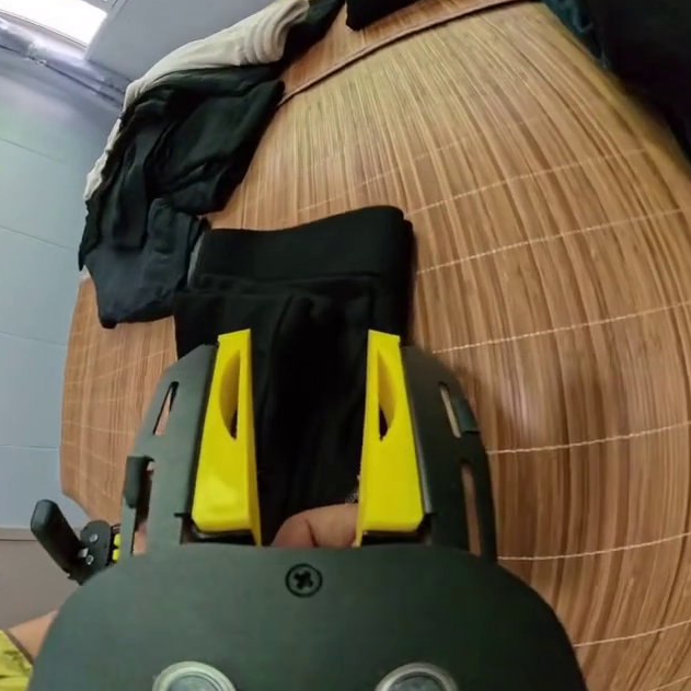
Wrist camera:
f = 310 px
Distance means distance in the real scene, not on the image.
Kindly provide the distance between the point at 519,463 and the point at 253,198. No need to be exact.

around 40 cm

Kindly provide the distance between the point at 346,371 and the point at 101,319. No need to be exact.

around 70 cm

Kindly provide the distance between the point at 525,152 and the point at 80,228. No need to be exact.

around 204 cm

